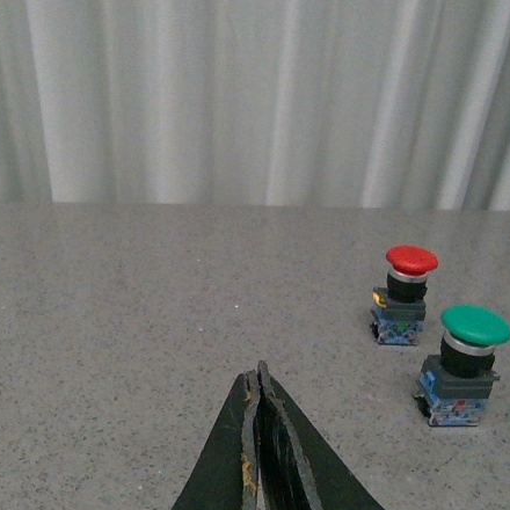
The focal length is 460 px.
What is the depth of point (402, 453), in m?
0.280
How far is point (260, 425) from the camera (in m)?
0.082
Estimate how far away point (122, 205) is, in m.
0.699
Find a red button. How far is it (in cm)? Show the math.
Position in the image: (409, 260)
Edges: (387, 260), (437, 260)
Apparent size = 437 - 387 = 50 px
Physical size ~ 3.6 cm
Depth = focal length * physical size / apparent size = 460 * 3.6 / 50 = 33.1 cm
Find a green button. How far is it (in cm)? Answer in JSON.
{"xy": [476, 325], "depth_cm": 27.0}
